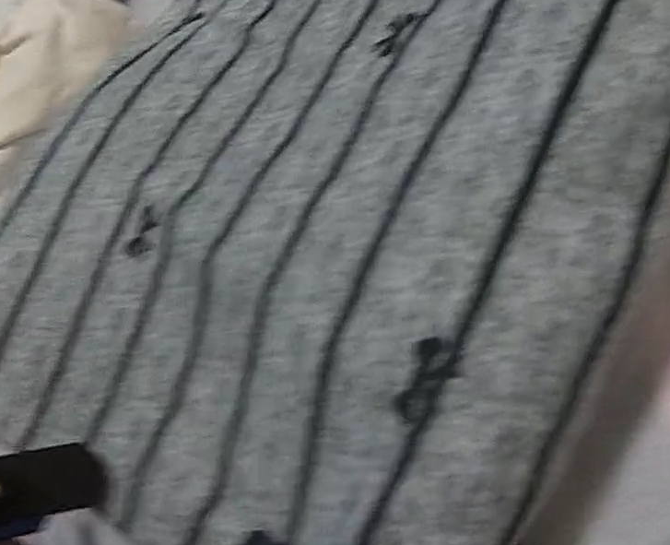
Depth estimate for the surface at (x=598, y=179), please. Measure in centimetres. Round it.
14 cm
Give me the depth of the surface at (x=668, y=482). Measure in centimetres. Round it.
15 cm
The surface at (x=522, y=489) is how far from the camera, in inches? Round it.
5 in
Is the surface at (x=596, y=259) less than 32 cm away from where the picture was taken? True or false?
True
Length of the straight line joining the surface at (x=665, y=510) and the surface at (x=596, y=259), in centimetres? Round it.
6 cm
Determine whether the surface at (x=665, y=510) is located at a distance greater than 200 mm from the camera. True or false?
False
